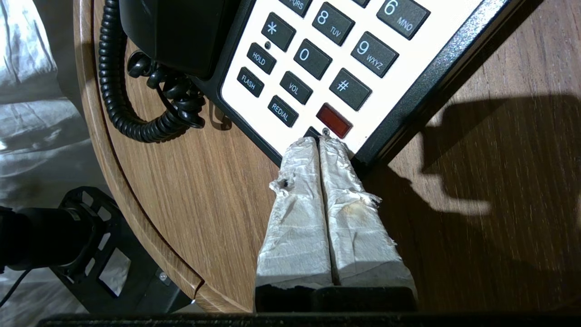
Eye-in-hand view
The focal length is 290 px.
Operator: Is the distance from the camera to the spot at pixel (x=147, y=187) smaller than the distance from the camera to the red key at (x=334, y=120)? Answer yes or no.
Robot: No.
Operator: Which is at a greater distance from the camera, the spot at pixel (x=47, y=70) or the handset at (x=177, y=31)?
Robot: The spot at pixel (x=47, y=70).
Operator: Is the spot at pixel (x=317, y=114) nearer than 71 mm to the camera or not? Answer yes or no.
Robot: No.
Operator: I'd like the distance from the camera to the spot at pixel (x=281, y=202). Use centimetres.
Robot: 9.0 cm.
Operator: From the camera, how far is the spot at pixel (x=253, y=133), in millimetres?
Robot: 143 mm.
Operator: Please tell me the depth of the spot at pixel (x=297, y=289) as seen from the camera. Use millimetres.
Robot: 68 mm.
